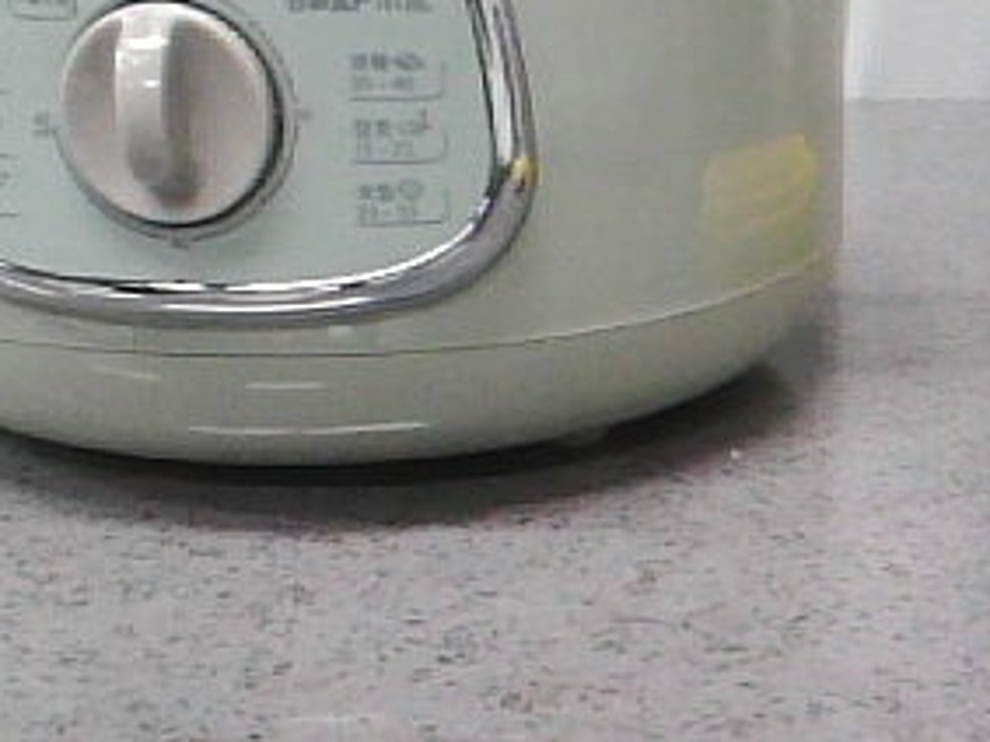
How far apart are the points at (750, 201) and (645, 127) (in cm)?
3.5
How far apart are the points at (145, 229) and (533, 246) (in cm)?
7.3
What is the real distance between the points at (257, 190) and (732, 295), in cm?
10.6
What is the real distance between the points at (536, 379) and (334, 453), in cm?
4.3
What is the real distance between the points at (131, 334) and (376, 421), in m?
0.05
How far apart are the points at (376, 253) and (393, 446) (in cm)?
4.4
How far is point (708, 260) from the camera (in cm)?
36.0
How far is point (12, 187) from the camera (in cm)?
32.1
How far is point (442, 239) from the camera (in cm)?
32.1
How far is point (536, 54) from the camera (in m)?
0.33
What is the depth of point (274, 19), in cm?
30.5
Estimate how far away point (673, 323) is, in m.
0.36
